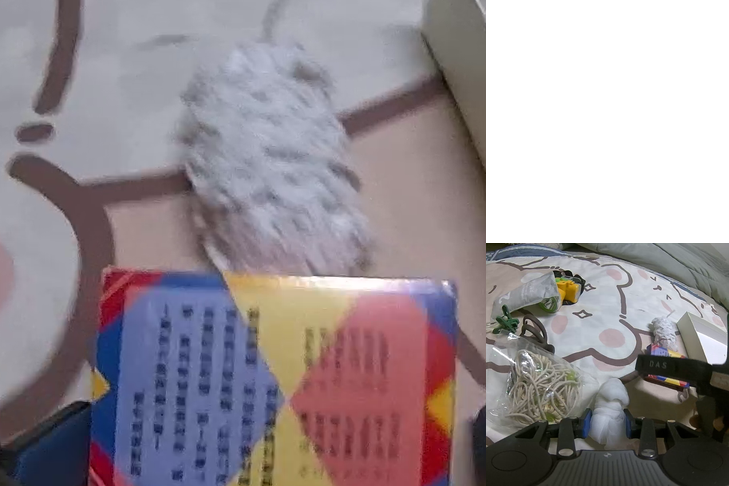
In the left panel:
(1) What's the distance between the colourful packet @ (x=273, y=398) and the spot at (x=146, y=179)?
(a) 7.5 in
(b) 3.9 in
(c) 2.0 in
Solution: (b) 3.9 in
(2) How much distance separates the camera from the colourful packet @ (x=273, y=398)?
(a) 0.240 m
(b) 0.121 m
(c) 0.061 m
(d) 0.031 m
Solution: (b) 0.121 m
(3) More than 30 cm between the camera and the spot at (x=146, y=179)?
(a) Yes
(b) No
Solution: (b) No
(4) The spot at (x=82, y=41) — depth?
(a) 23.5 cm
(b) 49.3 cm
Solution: (a) 23.5 cm
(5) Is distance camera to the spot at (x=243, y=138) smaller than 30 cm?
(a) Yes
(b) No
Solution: (a) Yes
